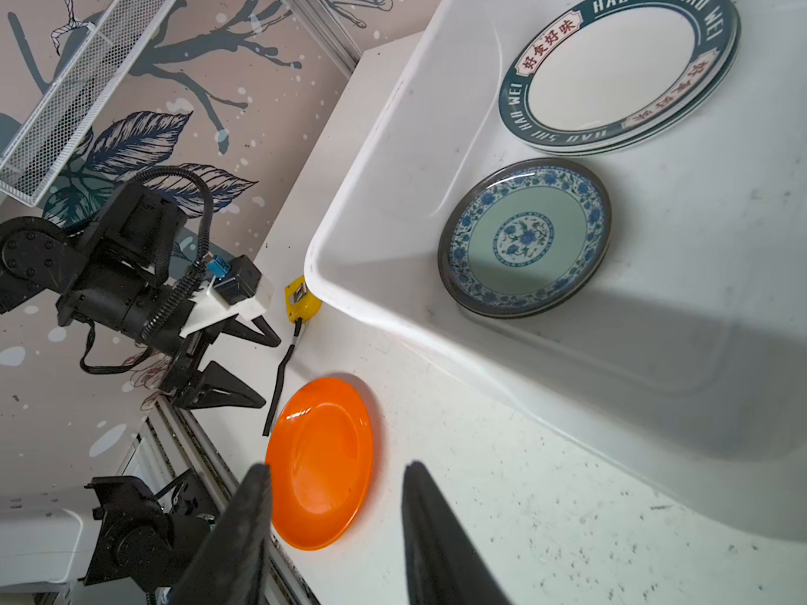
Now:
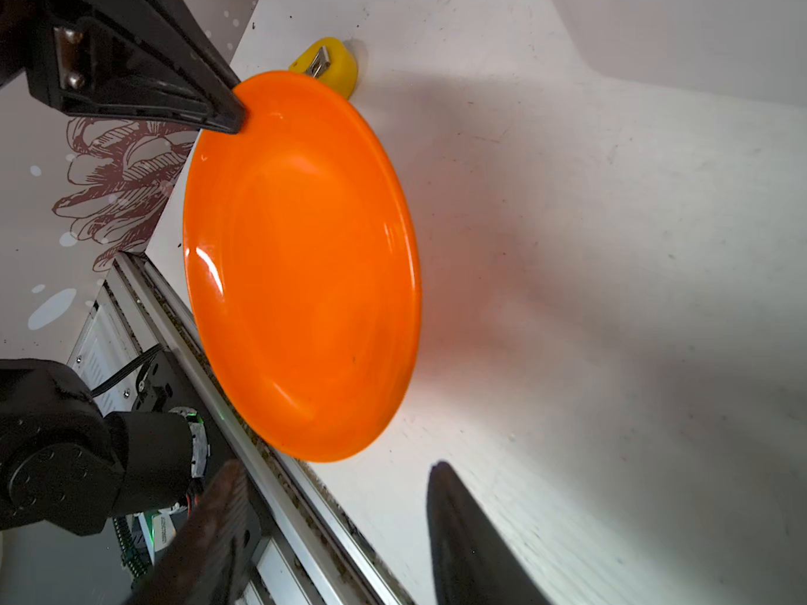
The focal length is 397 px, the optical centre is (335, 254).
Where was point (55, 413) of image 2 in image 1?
[139, 508]
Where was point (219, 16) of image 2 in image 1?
[245, 232]
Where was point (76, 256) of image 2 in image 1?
[131, 399]
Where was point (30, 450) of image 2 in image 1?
[129, 527]
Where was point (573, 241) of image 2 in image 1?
[411, 412]
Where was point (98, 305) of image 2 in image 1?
[141, 437]
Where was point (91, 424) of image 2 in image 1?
[158, 516]
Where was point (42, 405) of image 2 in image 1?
[135, 501]
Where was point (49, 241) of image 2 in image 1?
[115, 389]
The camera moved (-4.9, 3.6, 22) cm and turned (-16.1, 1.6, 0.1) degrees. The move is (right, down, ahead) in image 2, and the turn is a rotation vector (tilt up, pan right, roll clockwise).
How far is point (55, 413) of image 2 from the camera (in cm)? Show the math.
Match in image 1: (139, 508)
Lens distortion: small, but non-square pixels can throw off triangulation
Depth by eye ≈ 21.6 cm
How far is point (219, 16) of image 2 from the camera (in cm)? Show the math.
Match in image 1: (245, 232)
Lens distortion: small, but non-square pixels can throw off triangulation
Depth by eye ≈ 51.4 cm
